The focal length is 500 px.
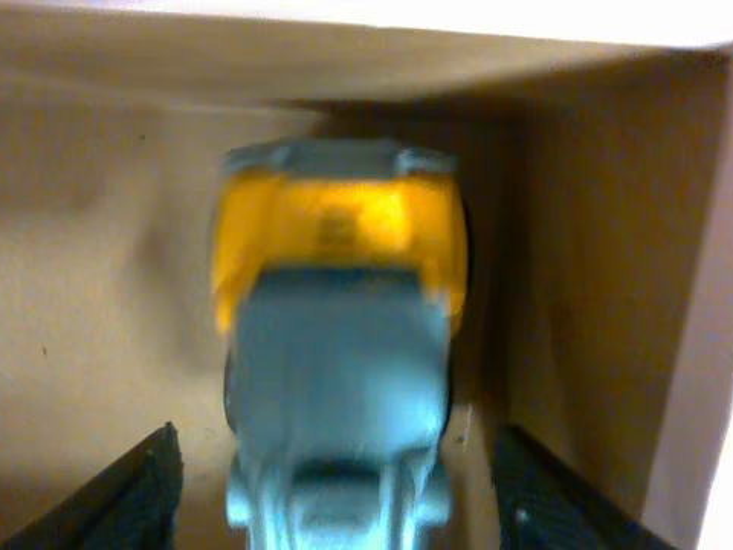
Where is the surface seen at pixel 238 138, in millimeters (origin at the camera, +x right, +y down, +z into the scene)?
(-40, -43, 151)

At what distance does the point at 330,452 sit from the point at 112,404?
0.371 feet

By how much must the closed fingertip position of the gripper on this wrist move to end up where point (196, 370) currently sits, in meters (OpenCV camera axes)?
(-0.050, -0.002, 0.072)

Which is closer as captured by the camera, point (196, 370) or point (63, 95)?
point (63, 95)

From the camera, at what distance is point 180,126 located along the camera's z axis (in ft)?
0.492

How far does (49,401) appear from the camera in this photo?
167 mm

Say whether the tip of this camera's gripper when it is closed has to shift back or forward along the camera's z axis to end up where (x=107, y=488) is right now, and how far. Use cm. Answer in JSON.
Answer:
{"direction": "back", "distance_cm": 2.8}

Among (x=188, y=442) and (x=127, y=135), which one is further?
(x=188, y=442)

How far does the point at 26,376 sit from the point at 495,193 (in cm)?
17.2

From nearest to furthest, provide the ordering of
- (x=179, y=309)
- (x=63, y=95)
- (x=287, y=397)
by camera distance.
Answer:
(x=287, y=397)
(x=63, y=95)
(x=179, y=309)

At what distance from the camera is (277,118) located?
5.91 inches

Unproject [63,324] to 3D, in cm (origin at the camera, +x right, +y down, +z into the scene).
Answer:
(-10.5, 1.7, 16.2)

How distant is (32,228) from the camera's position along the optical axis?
155mm

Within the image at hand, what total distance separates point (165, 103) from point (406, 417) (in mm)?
113

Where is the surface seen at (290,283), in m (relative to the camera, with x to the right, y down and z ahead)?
(-0.014, 0.002, 0.091)

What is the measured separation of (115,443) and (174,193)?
9.3 centimetres

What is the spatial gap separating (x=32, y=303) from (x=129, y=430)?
56 mm

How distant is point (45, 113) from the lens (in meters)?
0.148

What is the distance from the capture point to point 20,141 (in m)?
0.149

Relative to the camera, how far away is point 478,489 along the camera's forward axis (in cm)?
17.6

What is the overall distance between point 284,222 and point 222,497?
128 millimetres

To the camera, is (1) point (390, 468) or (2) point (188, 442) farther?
(2) point (188, 442)

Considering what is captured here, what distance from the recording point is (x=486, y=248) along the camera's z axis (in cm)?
16.1

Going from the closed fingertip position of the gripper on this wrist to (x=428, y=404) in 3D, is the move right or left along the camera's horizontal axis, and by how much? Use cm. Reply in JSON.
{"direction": "right", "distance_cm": 2.0}

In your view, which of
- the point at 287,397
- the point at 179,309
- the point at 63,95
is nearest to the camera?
the point at 287,397

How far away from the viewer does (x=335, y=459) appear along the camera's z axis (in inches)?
3.66

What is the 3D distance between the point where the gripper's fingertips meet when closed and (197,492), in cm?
10.6
